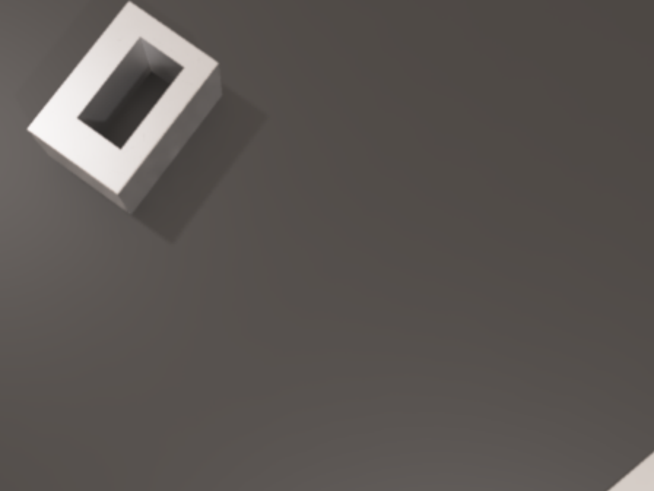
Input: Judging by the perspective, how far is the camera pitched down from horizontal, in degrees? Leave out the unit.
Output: 80
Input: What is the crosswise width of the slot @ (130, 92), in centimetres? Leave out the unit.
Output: 2.5
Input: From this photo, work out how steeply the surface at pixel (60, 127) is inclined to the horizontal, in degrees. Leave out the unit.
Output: 0
